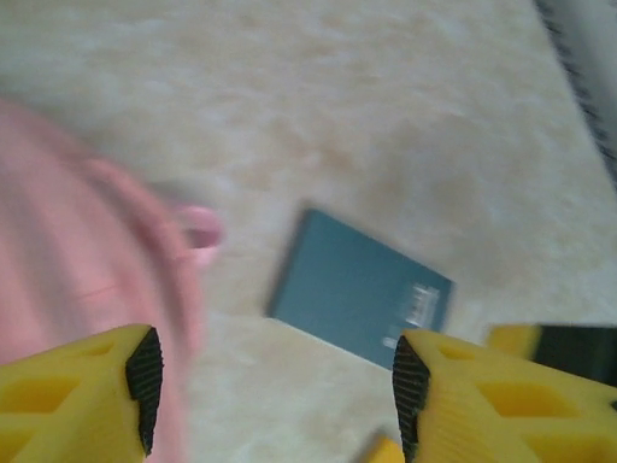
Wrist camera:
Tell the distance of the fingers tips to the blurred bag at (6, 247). I'd put it at 16.8 cm.
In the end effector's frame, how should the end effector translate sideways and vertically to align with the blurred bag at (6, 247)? It's 12.1 cm left and 4.9 cm down in the gripper's frame.
